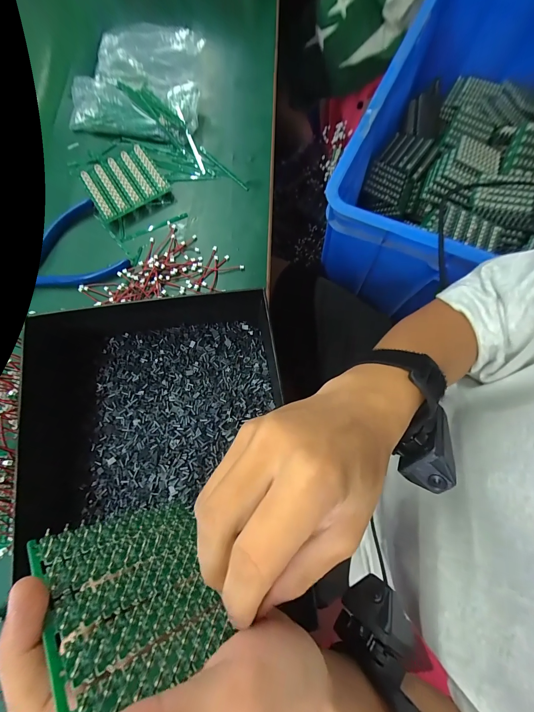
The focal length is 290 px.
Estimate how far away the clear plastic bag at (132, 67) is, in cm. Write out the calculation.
Opposite edges: (71, 89), (199, 88)
Actual size ≈ 16.5 cm
Size in the image = sqrt((199 - 71)^2 + (89 - 88)^2) = 128 px
Distance = focal length * actual size / size in the image = 290 * 16.5 / 128 = 37.4 cm
